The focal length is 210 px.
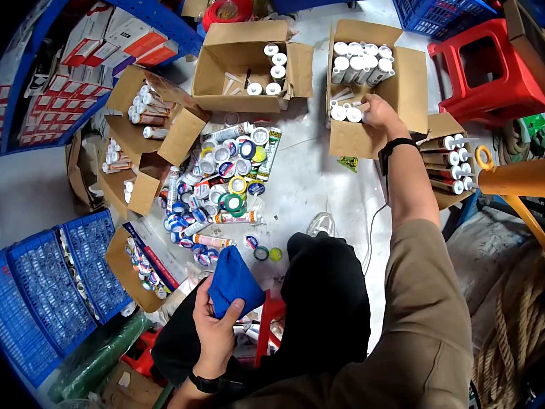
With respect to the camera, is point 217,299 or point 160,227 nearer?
point 217,299

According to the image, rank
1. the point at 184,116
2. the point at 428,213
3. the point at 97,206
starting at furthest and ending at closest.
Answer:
the point at 97,206 > the point at 184,116 > the point at 428,213

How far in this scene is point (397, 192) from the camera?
0.322 metres

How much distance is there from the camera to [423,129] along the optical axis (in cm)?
47.5

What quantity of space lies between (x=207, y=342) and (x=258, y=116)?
0.745 metres

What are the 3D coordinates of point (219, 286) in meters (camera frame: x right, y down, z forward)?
(-0.083, 0.126, 0.302)

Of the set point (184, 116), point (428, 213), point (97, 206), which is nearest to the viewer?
point (428, 213)

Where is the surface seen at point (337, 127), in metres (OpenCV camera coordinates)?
(0.180, -0.216, 0.542)

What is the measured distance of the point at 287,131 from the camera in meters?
0.791

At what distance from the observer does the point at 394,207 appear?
1.085 feet

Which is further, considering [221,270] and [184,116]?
[184,116]

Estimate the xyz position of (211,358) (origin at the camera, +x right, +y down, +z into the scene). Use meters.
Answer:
(-0.104, 0.247, 0.262)

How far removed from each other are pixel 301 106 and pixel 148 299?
1.304m

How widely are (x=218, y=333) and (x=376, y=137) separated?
61.0cm

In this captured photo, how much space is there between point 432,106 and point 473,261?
2.181 feet

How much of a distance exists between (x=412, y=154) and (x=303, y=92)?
1.347 ft

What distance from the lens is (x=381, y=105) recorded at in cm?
43.1

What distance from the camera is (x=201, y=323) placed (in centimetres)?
28.3

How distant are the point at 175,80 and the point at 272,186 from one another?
707mm

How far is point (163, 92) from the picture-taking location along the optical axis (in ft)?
1.788

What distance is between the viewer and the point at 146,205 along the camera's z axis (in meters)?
0.767

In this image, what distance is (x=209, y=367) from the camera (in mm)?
260

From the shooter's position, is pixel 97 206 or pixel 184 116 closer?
pixel 184 116
